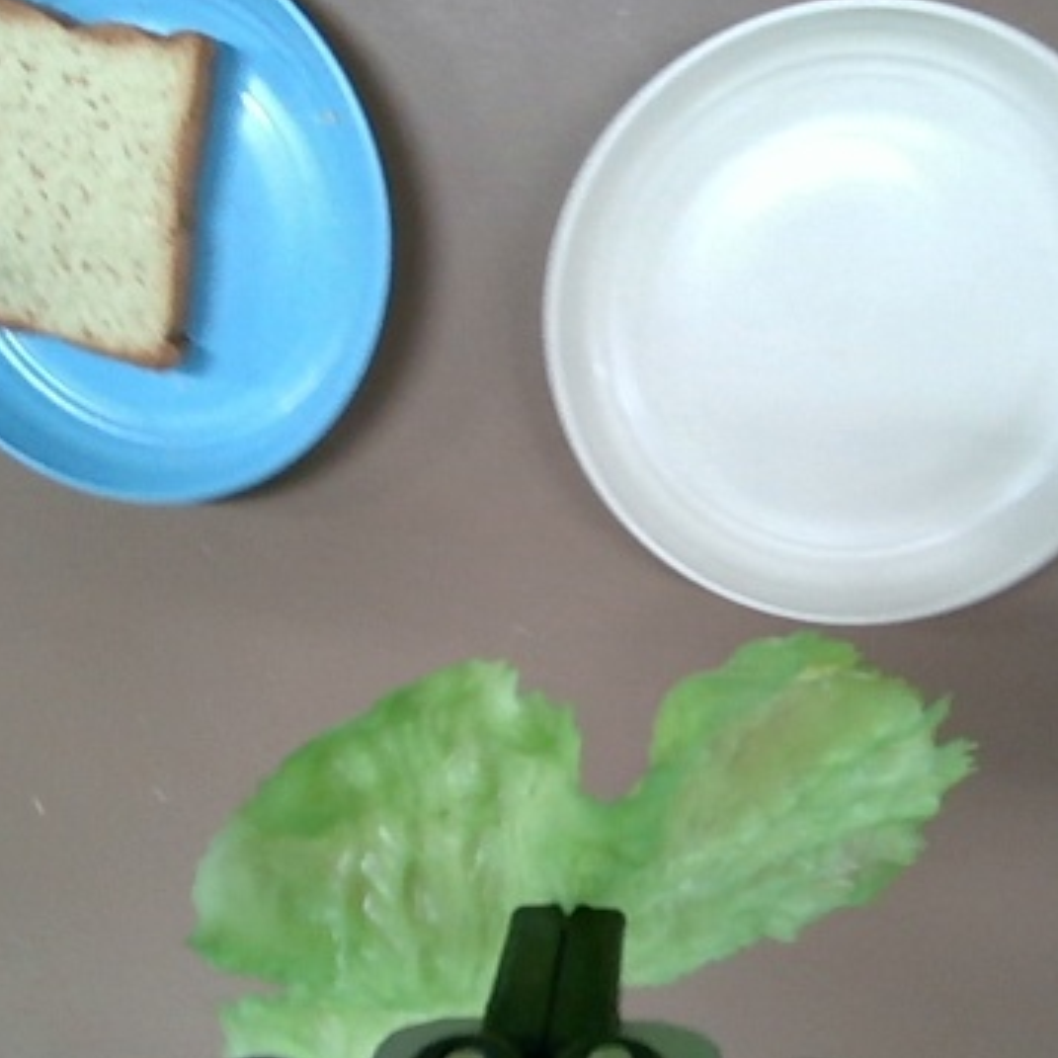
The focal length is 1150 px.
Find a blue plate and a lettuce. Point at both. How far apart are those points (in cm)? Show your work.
Blue plate: pixel (294, 208), depth ≈ 40.4 cm
Lettuce: pixel (360, 884), depth ≈ 16.2 cm
Offset across the image ≈ 19.0 cm
Depth offset = 40.4 - 16.2 = 24.2 cm
Straight-line distance = √(offset across the image² + depth offset²) = √(19.0² + 24.2²) = 30.8 cm
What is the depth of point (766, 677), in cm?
17.1
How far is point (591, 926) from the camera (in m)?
0.150
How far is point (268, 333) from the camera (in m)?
0.418
